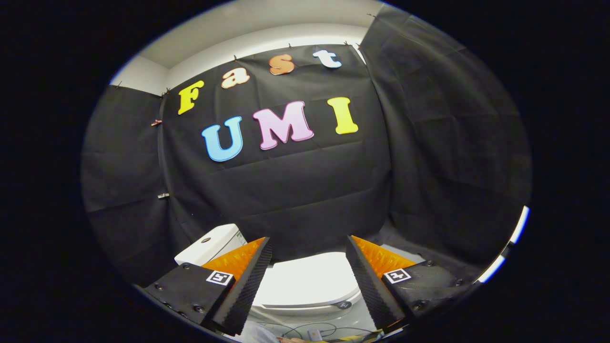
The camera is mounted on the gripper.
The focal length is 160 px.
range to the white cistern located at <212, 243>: 0.40 m.
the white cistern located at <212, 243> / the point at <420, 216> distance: 1.06 m.
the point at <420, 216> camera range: 0.76 m.
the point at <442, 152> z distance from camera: 0.57 m.
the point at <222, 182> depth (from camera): 0.88 m.
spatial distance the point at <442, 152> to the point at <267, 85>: 1.21 m.
